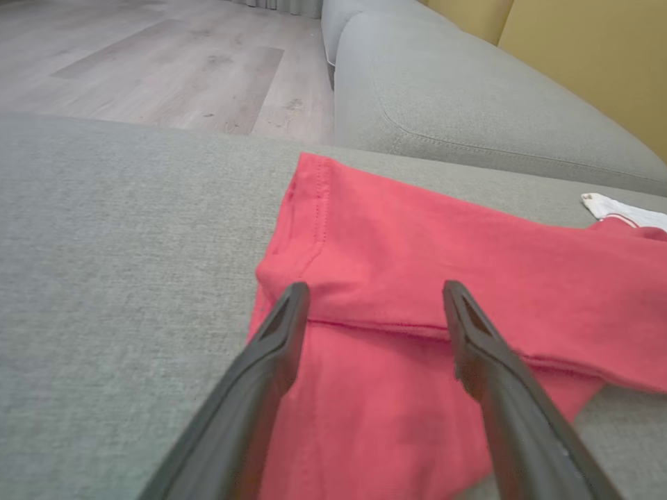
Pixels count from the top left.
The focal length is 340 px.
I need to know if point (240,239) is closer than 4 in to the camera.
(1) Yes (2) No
(2)
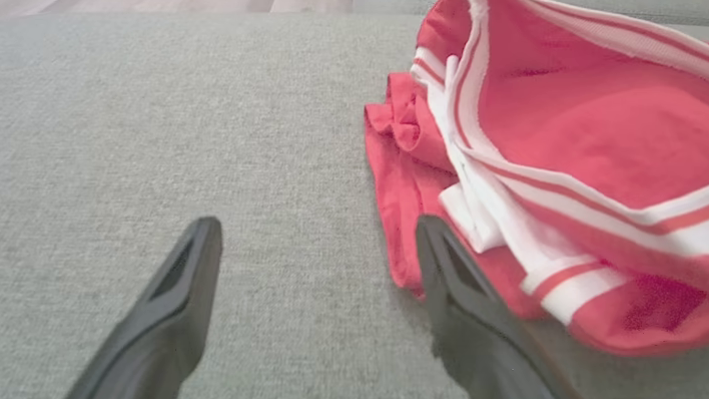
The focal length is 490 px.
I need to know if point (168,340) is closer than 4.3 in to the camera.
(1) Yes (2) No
(1)
